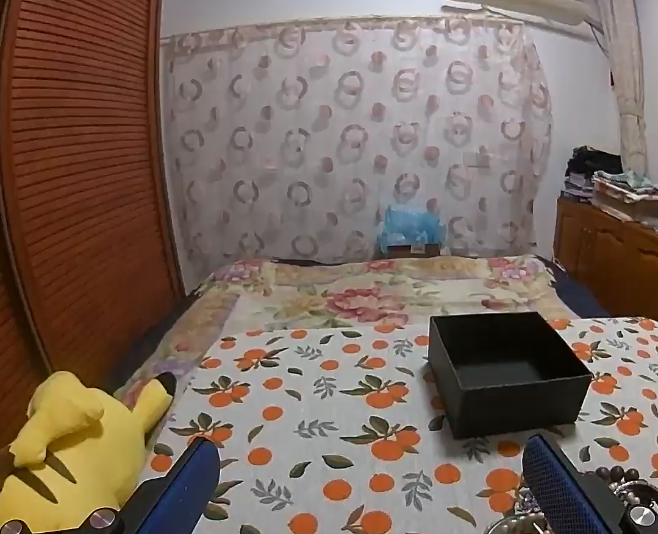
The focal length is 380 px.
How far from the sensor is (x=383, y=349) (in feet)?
1.417

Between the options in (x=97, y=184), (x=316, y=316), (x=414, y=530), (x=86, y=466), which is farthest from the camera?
(x=316, y=316)

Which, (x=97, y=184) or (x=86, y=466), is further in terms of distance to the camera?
(x=97, y=184)

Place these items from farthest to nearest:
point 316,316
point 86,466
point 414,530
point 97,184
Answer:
1. point 316,316
2. point 97,184
3. point 86,466
4. point 414,530

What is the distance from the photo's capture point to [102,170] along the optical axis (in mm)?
906

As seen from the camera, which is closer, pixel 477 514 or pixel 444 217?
pixel 477 514

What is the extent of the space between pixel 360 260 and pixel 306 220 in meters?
0.412

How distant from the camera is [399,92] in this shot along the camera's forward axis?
6.545 feet

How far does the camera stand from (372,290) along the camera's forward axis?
1.357 meters

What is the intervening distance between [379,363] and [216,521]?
248 millimetres

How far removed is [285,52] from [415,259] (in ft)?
4.772

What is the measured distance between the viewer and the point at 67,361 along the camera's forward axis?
70.8cm

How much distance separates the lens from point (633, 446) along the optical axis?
227 mm

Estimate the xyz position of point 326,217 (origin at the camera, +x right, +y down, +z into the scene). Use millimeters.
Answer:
(-17, -299, 2233)

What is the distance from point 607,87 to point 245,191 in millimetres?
2454

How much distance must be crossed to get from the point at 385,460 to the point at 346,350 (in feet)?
0.583

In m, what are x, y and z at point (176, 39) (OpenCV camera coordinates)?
(-0.981, -1.471, 1.912)

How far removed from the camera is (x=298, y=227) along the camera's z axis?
225.9 centimetres

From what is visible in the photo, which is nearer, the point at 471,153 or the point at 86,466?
the point at 86,466

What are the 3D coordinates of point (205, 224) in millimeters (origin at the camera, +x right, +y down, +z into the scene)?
(-777, -286, 2270)

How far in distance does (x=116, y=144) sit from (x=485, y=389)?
115.0cm

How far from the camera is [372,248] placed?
227.9 cm

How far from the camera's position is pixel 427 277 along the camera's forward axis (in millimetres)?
1423
